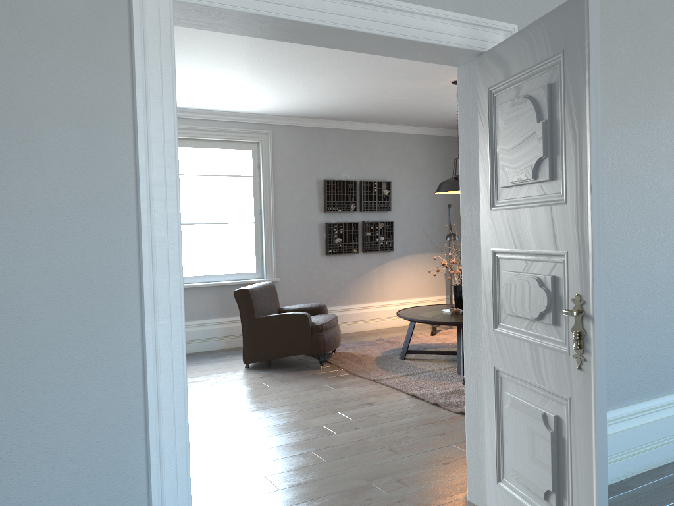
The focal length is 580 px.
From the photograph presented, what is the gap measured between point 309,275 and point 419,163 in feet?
7.57

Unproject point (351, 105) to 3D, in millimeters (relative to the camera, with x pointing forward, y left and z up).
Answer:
(6611, -168, 1623)

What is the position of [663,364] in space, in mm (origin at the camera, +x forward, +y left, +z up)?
(3212, -1799, -635)

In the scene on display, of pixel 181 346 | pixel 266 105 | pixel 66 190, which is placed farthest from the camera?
pixel 266 105

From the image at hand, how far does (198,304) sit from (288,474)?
3779 millimetres

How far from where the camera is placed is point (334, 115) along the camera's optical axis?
23.4ft

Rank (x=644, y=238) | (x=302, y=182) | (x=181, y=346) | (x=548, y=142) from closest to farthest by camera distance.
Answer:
(x=181, y=346) → (x=548, y=142) → (x=644, y=238) → (x=302, y=182)

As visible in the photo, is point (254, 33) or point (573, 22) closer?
point (573, 22)

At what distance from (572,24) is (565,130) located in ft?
1.15

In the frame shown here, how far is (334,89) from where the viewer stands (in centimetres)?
586

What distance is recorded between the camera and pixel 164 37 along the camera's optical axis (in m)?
1.87

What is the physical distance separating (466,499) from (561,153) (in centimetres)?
173

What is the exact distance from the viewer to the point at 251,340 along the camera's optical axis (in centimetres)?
568

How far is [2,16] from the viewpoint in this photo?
1.66 meters

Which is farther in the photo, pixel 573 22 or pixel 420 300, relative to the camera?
pixel 420 300

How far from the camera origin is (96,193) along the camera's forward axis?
5.87ft

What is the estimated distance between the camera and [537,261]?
2.22m

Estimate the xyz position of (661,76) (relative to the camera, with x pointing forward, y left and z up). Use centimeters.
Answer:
(318, -177, 94)

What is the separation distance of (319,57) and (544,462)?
11.9 ft

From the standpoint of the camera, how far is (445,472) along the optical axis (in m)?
3.14

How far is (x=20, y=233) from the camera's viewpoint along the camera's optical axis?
5.54 ft

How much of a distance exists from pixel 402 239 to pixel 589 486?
6.17 meters
